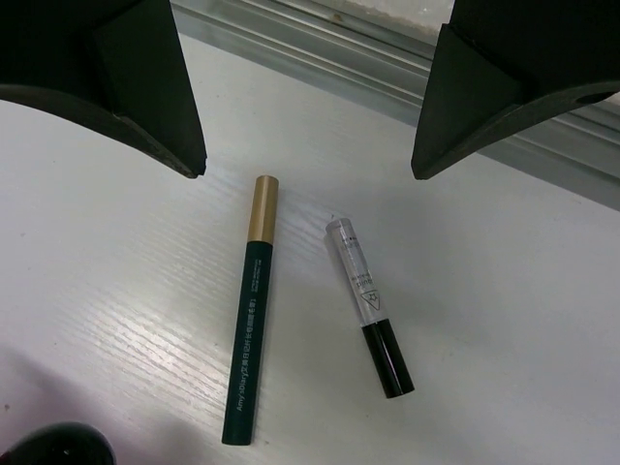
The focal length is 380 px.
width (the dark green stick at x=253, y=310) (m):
0.013
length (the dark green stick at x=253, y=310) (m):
0.131
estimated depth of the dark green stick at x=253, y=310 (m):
0.181
